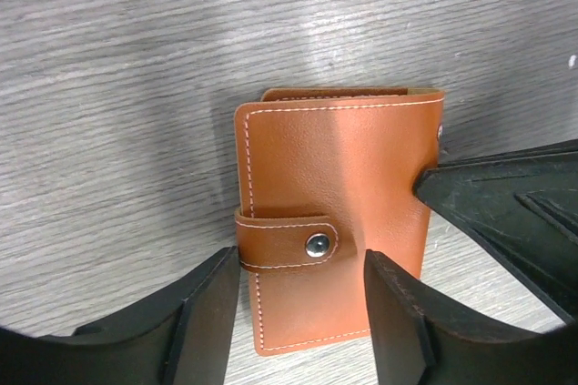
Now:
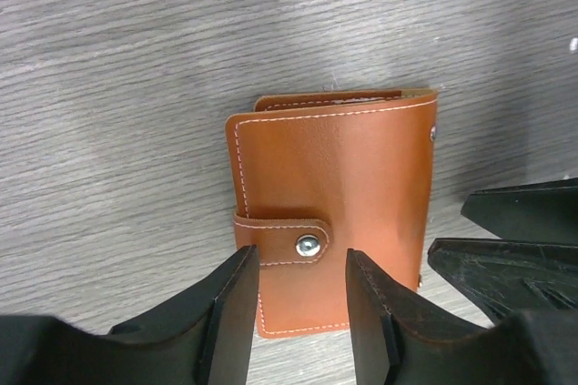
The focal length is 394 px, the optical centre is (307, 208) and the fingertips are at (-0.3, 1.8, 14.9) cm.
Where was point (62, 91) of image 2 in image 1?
[84, 106]
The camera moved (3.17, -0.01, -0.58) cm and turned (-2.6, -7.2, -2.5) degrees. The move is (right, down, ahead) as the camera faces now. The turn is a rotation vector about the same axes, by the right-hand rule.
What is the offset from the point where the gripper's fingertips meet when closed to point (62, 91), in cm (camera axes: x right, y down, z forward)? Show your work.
Same point in image 1: (84, 106)
Lens distortion: small
Corrected for the turn = (84, 106) rotated by (2.6, 7.2, 2.5) degrees = (148, 85)
Shift in x = 148 - 62 = 86 px
Pixels from centre = 148 - 307 = -159 px
Depth = (focal length * move right - pixels from centre * move ahead) / shift = (394 * 3.17 - (-159) * (-0.58)) / 86 = (1248.98 - 92.22) / 86 = 1156.76 / 86 = 13.5 cm
Right of the camera = (x - centre x) * depth / focal length = (62 - 307) * 13.5 / 394 = -8.4 cm
Down from the camera = (y - centre y) * depth / focal length = (91 - 208) * 13.5 / 394 = -4.0 cm
From the fingertips = (right, down, depth) - fingertips = (-8.4, -4.0, 13.5) - (-0.3, 1.8, 14.9) = (-8.1, -5.8, -1.4) cm
Between the fingers? no
